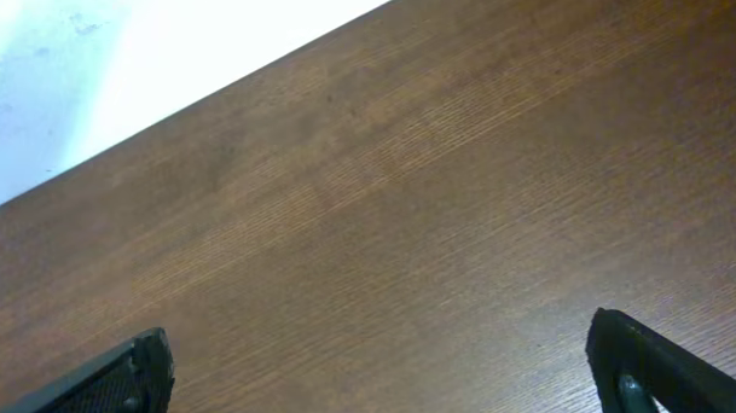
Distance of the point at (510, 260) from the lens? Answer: 0.311 m
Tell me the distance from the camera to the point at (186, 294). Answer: 0.323 m
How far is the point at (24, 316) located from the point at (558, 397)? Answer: 0.442 m
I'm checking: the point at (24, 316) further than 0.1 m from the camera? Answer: Yes
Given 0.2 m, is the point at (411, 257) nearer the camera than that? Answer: No
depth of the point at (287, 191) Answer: 0.331 m
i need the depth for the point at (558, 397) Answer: 0.293 m
